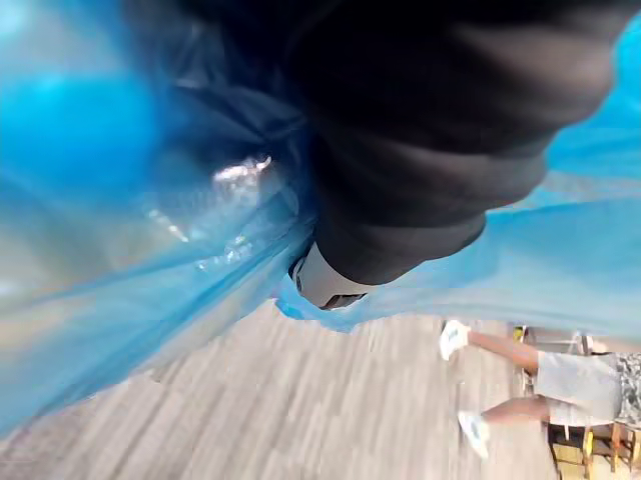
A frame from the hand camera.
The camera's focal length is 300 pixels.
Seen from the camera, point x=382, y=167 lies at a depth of 6.3 cm.
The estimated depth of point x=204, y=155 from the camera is 9.3 cm.
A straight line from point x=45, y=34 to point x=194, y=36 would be 3.3 cm long.
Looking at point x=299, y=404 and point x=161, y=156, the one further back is point x=299, y=404.
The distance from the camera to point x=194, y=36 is 7.5 cm.
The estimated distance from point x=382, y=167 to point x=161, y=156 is 6.8 cm.
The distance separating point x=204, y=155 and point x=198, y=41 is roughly 3.0 cm.
